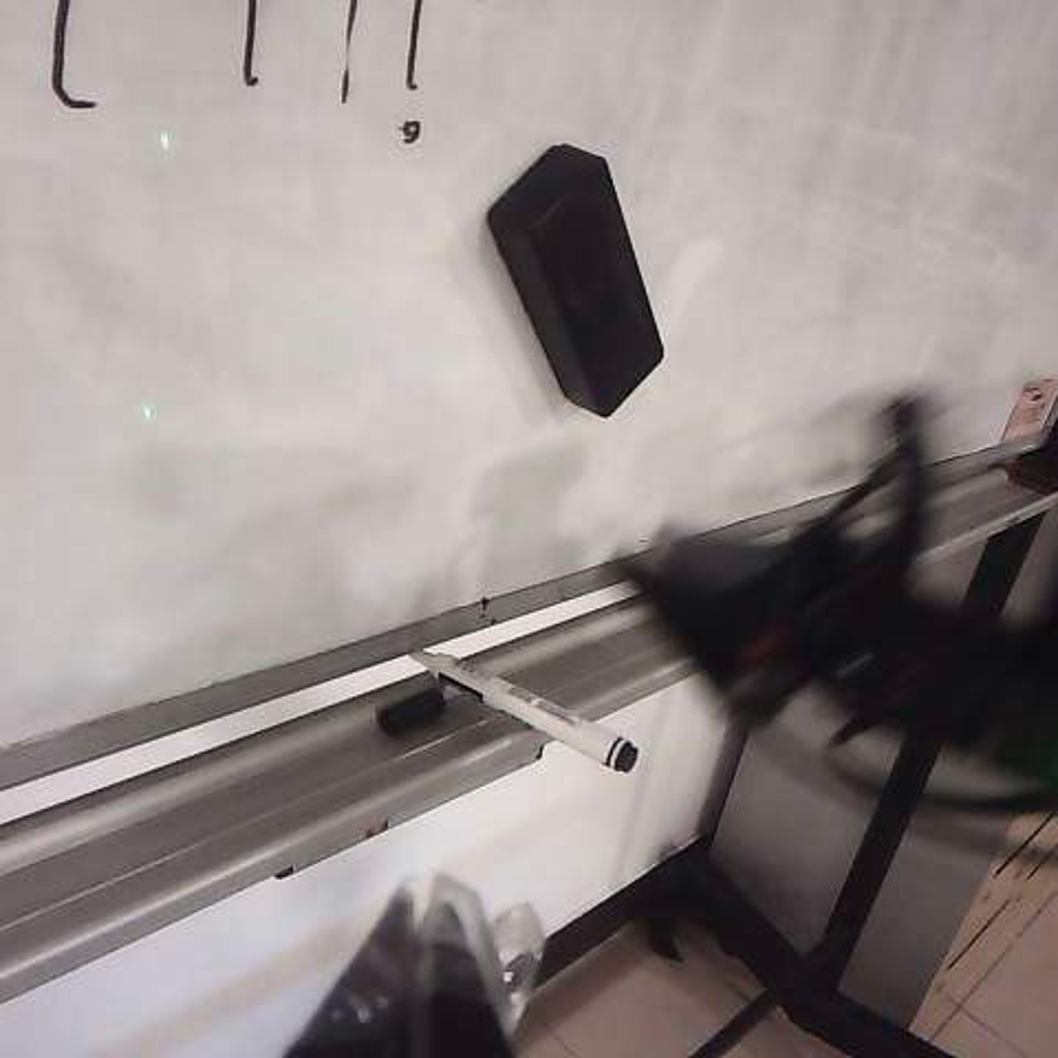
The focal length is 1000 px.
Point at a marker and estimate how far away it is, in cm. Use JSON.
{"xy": [585, 737], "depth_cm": 47.5}
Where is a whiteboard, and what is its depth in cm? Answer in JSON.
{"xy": [177, 402], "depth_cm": 35.3}
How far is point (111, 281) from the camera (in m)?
0.32
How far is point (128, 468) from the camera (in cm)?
35.2
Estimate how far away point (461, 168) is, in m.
0.39
